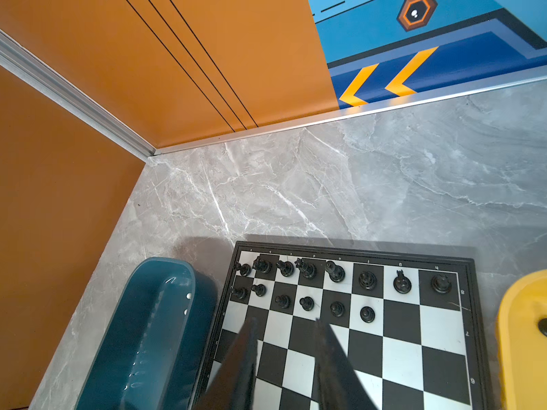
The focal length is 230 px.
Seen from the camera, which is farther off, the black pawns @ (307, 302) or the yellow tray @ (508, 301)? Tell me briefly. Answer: The black pawns, it's more distant.
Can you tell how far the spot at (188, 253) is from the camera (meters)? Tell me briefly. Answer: Maybe 0.465 meters.
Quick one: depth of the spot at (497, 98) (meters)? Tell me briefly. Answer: Maybe 0.305 meters.
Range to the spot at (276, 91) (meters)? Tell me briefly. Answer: Looks like 0.463 meters.
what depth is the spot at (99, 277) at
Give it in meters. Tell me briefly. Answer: 0.574 meters from the camera.
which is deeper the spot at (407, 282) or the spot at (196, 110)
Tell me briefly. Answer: Probably the spot at (196, 110).
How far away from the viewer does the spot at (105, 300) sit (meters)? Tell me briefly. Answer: 0.528 meters from the camera.
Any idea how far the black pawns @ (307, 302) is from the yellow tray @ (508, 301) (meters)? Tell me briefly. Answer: 0.184 meters or so.
